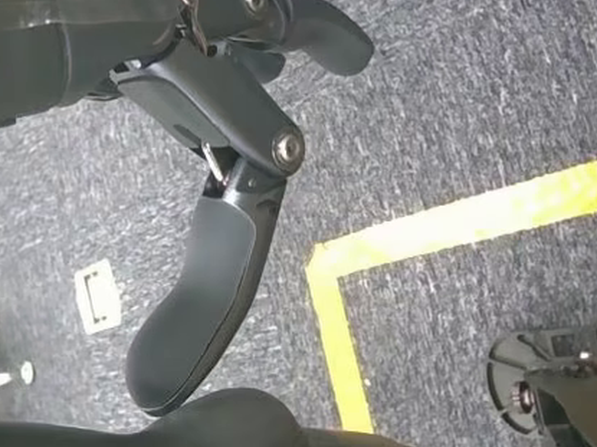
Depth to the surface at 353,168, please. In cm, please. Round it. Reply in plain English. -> The camera is separated from the surface at 353,168 by 69 centimeters.
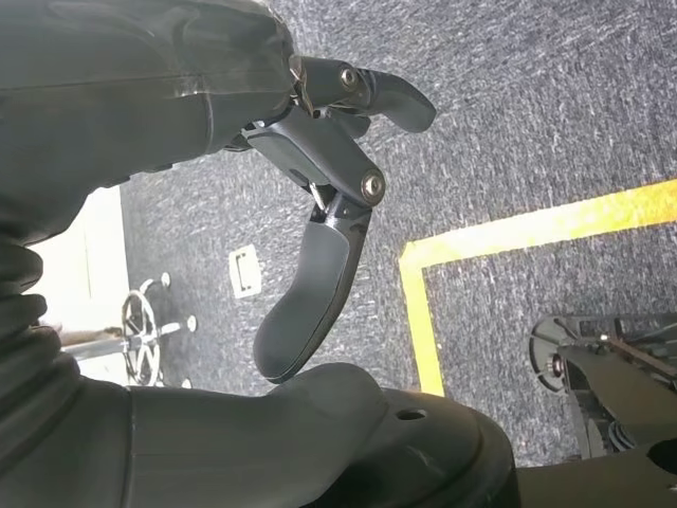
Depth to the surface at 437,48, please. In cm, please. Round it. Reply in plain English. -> The camera is separated from the surface at 437,48 by 66 centimeters.
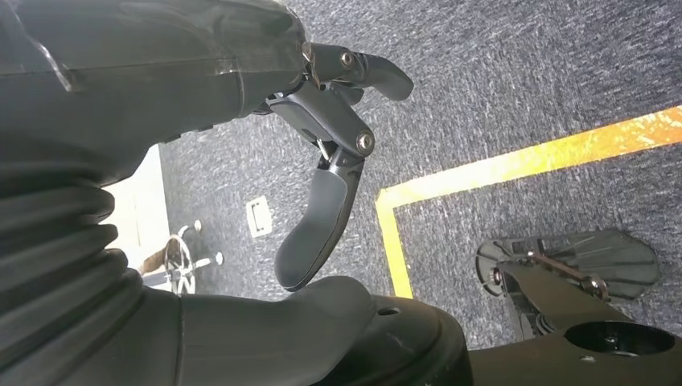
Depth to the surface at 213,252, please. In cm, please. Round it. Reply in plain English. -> The camera is separated from the surface at 213,252 by 116 centimeters.
